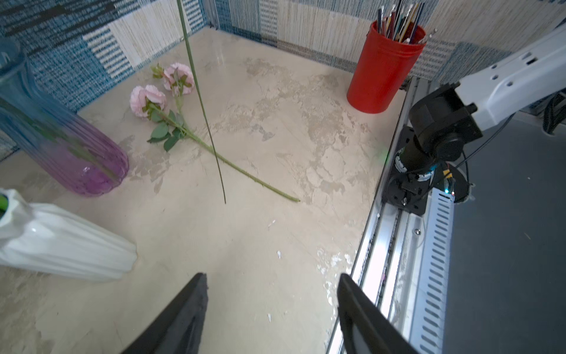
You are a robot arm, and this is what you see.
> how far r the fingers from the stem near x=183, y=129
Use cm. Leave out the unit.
42.9
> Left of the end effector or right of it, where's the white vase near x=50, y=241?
left
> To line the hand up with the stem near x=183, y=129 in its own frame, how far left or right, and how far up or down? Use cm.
left: 20.2 / down: 3.5
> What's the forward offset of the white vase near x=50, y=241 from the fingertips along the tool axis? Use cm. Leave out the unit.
8.3
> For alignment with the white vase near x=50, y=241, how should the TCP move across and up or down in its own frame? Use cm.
left: 22.2 / down: 5.8
